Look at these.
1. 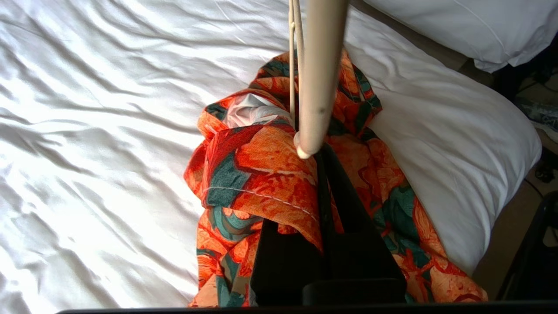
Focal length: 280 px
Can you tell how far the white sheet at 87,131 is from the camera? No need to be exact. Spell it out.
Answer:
forty centimetres
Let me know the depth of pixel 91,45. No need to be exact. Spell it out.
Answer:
forty-six centimetres
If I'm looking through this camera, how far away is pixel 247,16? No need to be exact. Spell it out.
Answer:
fifty-one centimetres
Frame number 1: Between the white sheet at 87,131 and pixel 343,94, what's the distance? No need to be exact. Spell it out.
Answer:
thirty-seven centimetres
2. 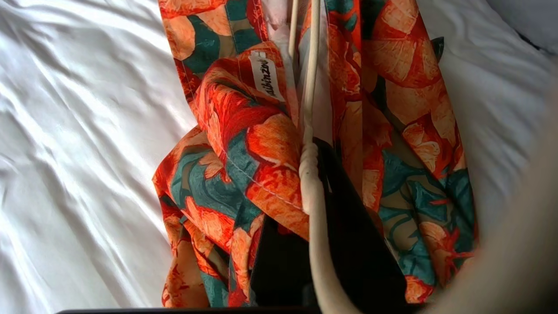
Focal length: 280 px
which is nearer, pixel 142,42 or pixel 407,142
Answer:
pixel 407,142
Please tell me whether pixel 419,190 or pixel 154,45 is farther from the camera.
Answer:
pixel 154,45
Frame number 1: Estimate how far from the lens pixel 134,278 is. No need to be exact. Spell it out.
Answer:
thirty-two centimetres
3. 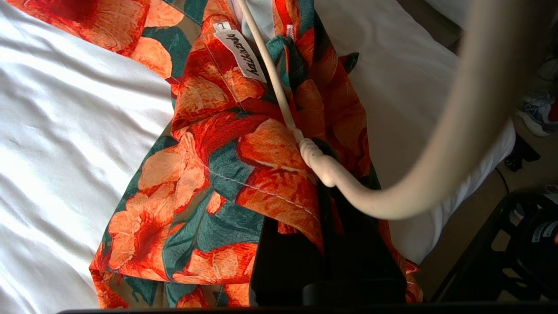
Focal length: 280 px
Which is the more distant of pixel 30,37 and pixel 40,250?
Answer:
pixel 30,37
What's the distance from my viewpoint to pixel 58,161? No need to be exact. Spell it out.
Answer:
thirty centimetres
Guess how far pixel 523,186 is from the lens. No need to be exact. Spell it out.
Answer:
one hundred six centimetres
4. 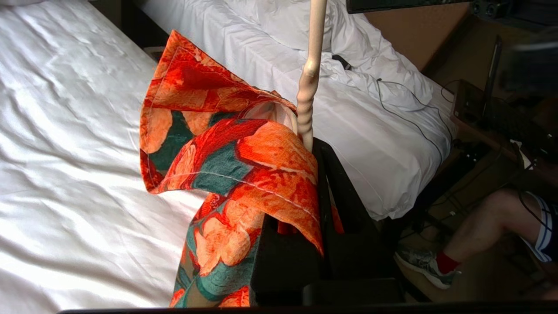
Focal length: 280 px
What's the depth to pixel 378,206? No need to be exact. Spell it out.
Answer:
one hundred nine centimetres
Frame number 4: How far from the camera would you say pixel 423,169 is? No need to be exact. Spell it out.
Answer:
one hundred five centimetres
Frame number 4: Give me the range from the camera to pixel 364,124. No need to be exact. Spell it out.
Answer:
one hundred five centimetres
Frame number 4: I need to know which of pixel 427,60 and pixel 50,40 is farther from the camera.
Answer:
pixel 427,60
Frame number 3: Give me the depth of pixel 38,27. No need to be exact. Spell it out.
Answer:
thirty-three centimetres
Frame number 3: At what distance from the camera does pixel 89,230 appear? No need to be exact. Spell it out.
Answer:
twenty-nine centimetres
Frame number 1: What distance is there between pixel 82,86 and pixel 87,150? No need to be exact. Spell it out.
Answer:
eleven centimetres
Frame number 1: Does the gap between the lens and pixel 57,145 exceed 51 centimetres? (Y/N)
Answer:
N
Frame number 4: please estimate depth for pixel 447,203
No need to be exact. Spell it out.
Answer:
one hundred fifty-one centimetres
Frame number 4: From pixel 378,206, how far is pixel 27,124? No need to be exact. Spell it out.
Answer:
one hundred four centimetres
